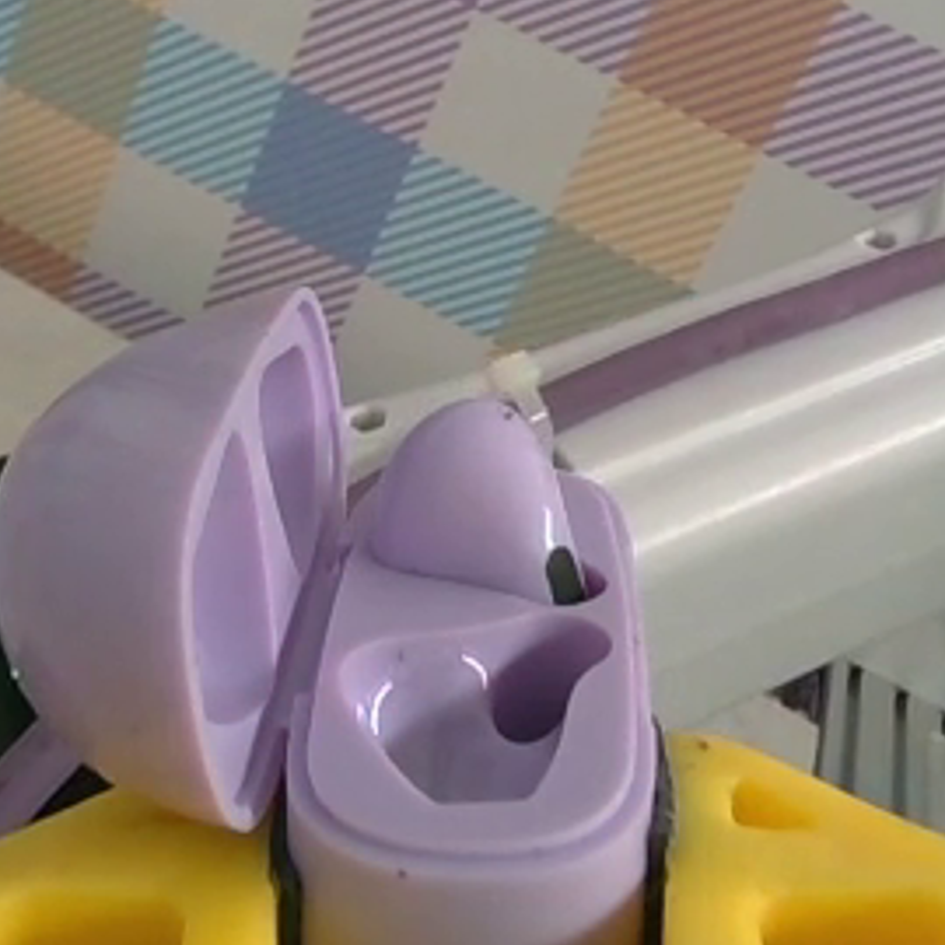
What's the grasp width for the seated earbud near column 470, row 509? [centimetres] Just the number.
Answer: 1.2
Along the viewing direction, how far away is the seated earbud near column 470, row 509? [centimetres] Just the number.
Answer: 8.8
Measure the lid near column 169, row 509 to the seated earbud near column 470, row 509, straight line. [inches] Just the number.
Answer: 0.9
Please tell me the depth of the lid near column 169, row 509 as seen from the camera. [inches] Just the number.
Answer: 2.8
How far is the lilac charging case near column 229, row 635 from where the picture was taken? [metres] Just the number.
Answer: 0.075
